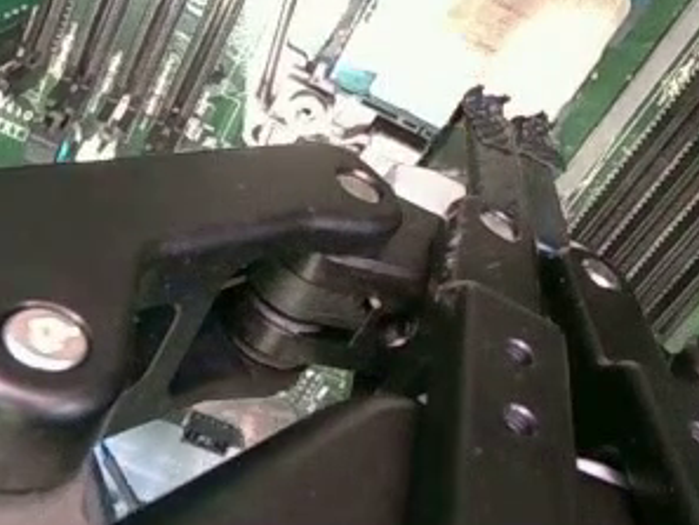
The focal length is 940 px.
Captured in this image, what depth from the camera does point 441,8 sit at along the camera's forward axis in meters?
0.175

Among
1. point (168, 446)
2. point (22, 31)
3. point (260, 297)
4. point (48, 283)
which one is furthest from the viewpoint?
point (168, 446)

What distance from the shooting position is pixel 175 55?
0.192m

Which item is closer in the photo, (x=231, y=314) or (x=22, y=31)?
(x=231, y=314)

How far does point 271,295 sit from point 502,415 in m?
0.037

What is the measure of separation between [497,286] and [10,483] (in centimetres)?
5.8

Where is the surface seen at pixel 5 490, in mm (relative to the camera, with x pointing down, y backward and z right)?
(17, -71, -25)

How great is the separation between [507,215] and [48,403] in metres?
0.079

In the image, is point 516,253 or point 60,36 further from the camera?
point 60,36

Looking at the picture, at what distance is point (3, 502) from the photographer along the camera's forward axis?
70 mm

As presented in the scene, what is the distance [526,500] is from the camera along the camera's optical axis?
0.240 ft

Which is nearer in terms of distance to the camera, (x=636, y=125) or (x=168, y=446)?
(x=636, y=125)

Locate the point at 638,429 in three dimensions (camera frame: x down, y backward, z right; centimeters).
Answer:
(1.7, -9.4, 3.0)

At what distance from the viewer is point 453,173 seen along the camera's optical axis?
0.499 feet

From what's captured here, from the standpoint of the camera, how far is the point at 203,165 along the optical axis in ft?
0.337

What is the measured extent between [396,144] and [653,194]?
2.31 inches

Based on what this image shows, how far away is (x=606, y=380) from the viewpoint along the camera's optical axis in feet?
0.339

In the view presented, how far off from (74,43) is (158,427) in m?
0.127

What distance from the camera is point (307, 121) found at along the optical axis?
19.5 cm

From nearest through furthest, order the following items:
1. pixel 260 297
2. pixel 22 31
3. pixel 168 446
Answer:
pixel 260 297, pixel 22 31, pixel 168 446

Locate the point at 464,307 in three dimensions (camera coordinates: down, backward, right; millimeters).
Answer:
(5, -96, 12)

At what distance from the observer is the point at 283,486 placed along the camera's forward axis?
0.238 feet

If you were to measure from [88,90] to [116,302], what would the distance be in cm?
12.7
